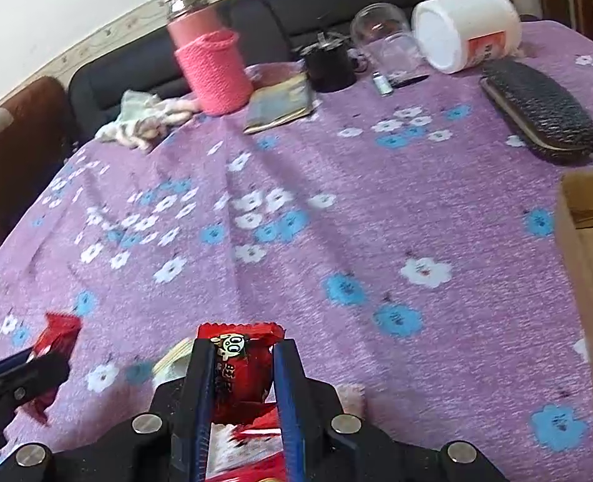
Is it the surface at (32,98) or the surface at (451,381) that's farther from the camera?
The surface at (32,98).

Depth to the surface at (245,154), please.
35.8 cm.

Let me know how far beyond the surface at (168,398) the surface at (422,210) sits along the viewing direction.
15.2 cm.

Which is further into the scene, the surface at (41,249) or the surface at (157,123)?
The surface at (157,123).

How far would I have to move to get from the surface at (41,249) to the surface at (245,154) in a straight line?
26.7 cm.

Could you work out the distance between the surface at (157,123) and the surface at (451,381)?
49.9 cm.

